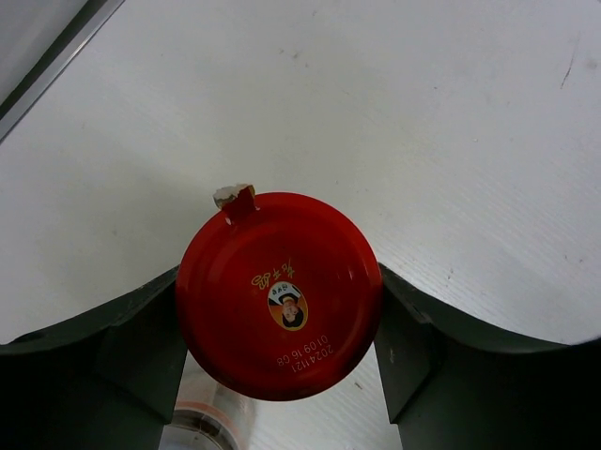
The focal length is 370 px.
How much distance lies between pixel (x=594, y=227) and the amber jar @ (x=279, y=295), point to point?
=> About 262 mm.
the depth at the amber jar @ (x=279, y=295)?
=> 114 mm or so.
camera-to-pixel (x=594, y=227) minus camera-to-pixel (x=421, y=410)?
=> by 170 mm
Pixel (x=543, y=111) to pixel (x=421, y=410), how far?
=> The distance is about 267 mm.
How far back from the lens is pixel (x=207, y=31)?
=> Estimated at 264 mm.
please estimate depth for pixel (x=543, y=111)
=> 264 mm, roughly.
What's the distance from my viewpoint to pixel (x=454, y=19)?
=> That's 269 mm.
